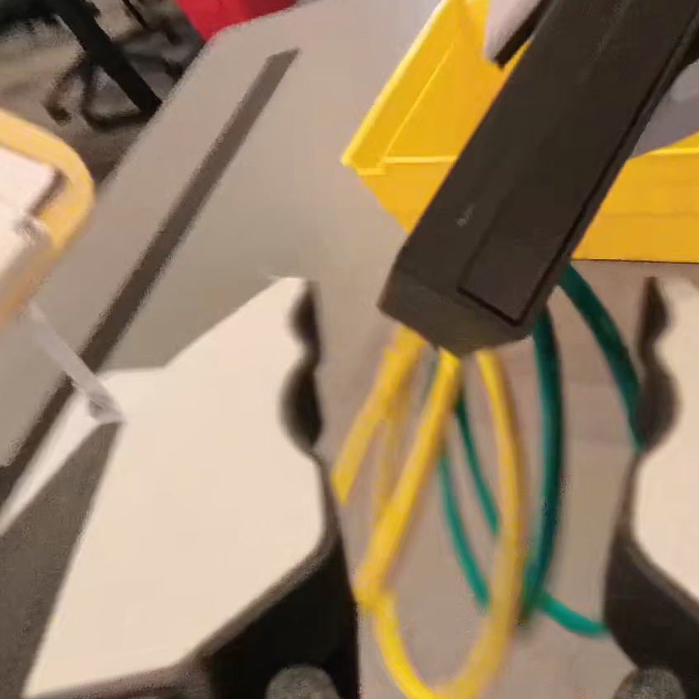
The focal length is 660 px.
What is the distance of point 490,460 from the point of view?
0.37 metres

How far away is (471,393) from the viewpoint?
390 mm

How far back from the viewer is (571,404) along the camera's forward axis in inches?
14.57

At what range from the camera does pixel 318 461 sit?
0.282ft

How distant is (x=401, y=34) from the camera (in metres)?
0.76

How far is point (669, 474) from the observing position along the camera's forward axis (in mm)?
74

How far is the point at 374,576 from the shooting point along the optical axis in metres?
0.36
